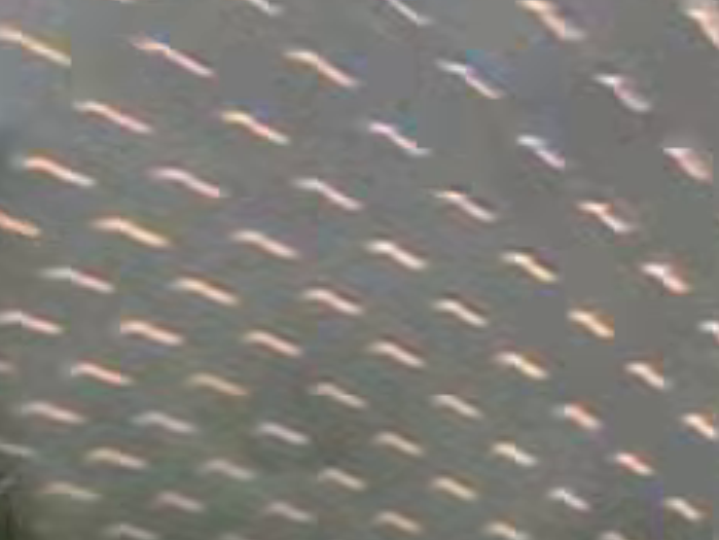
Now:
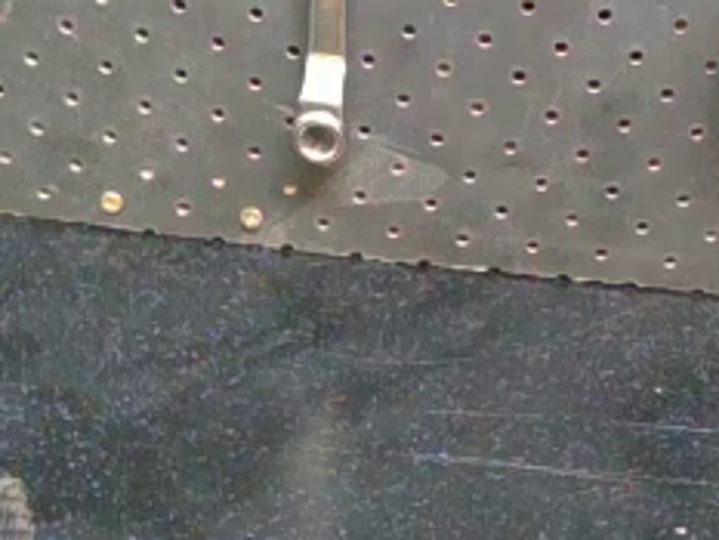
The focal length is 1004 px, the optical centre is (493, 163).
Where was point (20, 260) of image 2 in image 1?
out of view
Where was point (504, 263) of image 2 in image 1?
out of view
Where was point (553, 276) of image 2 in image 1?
out of view
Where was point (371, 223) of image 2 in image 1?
out of view
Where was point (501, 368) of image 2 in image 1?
out of view
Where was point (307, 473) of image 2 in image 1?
out of view
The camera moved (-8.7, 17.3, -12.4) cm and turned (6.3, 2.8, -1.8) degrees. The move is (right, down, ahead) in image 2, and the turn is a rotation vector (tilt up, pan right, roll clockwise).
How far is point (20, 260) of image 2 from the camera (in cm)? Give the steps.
Same point in image 1: out of view, so can't triangulate
Depth ≈ 35.4 cm
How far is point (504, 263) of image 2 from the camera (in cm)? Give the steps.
Same point in image 1: out of view, so can't triangulate
Depth ≈ 37.5 cm
